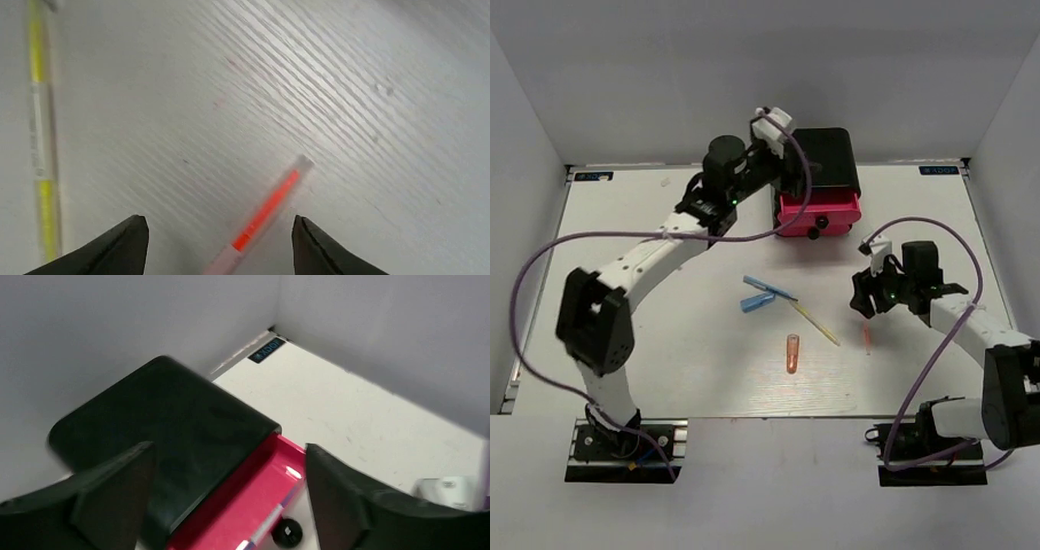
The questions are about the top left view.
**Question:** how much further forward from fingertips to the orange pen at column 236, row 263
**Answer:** About 1.2 centimeters.

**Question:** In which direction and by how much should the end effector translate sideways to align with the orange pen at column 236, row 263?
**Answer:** Maybe 0.6 centimeters to the right.

